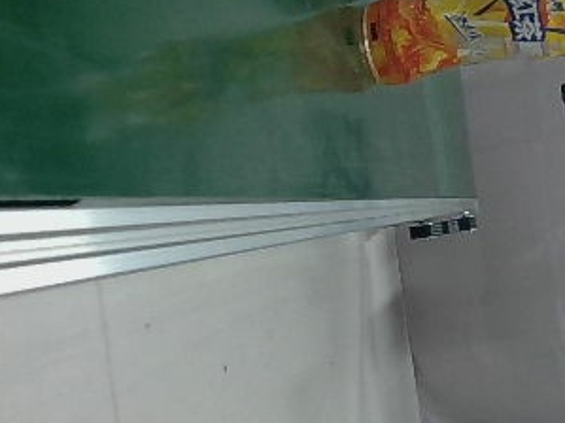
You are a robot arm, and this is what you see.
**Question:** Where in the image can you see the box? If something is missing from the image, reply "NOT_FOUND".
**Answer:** NOT_FOUND

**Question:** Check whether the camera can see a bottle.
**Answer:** Yes

